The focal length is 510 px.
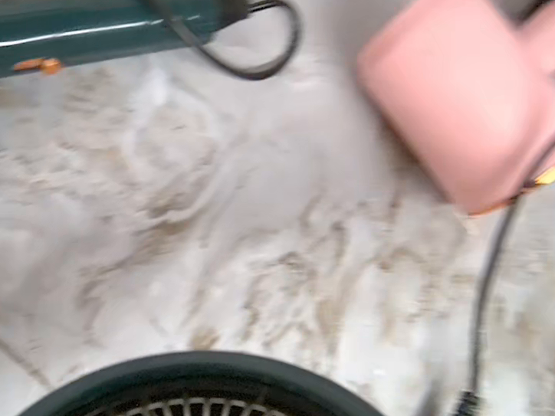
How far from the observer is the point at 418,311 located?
32.7 cm

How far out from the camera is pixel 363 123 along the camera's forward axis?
1.123 ft

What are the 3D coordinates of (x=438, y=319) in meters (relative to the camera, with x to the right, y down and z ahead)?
(0.096, 0.065, 0.332)

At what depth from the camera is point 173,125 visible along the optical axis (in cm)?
29.3

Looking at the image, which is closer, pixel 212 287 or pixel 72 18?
pixel 72 18

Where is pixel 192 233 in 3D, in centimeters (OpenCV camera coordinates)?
(-4.9, 1.4, 28.4)

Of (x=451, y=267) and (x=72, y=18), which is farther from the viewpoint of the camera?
(x=451, y=267)

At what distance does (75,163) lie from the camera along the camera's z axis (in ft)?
0.878

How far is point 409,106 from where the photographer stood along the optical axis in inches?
12.08

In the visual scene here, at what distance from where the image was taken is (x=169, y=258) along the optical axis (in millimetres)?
276

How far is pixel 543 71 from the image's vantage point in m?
0.310

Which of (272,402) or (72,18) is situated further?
(72,18)

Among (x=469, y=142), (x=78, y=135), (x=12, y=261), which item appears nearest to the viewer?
(x=12, y=261)

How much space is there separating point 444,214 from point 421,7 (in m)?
0.122

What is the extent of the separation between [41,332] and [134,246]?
0.063m

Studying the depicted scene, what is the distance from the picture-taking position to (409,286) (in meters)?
0.328

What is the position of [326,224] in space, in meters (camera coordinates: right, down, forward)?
(0.027, 0.010, 0.317)

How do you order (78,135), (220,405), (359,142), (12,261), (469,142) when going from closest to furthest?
(220,405), (12,261), (78,135), (469,142), (359,142)

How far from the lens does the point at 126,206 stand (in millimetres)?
273

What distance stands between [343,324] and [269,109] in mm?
128

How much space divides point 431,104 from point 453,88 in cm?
1.3

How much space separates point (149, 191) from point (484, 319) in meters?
0.222

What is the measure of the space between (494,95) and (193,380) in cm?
25.3
